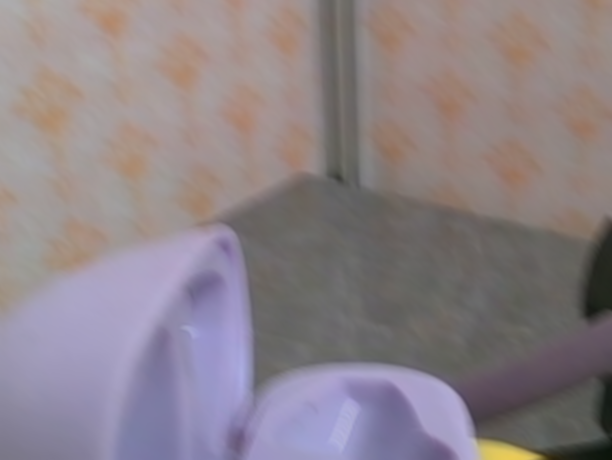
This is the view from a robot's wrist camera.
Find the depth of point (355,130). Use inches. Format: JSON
{"answer_in": 36.1}

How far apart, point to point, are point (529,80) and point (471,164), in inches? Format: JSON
{"answer_in": 4.4}

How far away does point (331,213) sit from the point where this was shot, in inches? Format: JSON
{"answer_in": 32.5}

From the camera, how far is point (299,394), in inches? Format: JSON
{"answer_in": 3.3}

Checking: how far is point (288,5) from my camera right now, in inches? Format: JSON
{"answer_in": 33.1}

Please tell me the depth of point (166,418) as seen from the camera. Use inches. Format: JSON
{"answer_in": 2.6}

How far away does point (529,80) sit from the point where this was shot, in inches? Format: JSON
{"answer_in": 31.0}

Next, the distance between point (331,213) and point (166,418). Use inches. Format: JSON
{"answer_in": 30.0}

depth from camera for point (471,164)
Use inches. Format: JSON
{"answer_in": 33.9}

